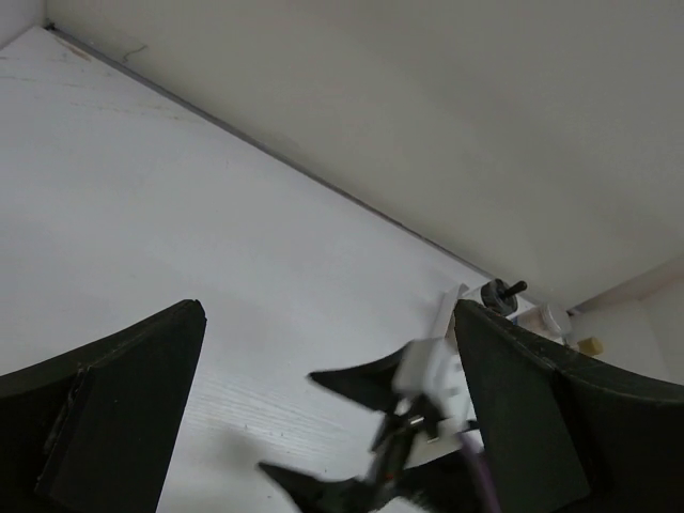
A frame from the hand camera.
Input: Between the point at column 297, row 378 and the point at column 290, row 90, which is at greater depth? Answer in a sentence.
Output: Measured from the camera, the farther of the point at column 297, row 378 and the point at column 290, row 90 is the point at column 290, row 90.
Input: Between the point at column 329, row 275 and the point at column 121, row 150, which is at greater depth? Answer in a sentence.
Output: Measured from the camera, the farther of the point at column 329, row 275 and the point at column 121, row 150 is the point at column 329, row 275.
Input: Between the point at column 531, row 363 and the point at column 496, row 56, which is at greater depth? Answer in a sentence.
Output: Measured from the camera, the farther of the point at column 531, row 363 and the point at column 496, row 56 is the point at column 496, row 56.
Input: In three-dimensional space, how far apart are the point at column 297, row 378 and the point at column 329, row 275? Answer in cm. Answer in a sentence.
Output: From the point at column 297, row 378 to the point at column 329, row 275 it is 17.1 cm.
Input: How far are the point at column 496, row 56 and the point at column 531, row 363 from each other? Answer in cm. Answer in a sentence.
Output: The estimated distance from the point at column 531, row 363 to the point at column 496, row 56 is 57.2 cm.
Input: For this image, determine the depth of the point at column 385, row 185. Answer in cm. Answer in a sentence.
Output: The camera's distance to the point at column 385, row 185 comes out to 74.7 cm.
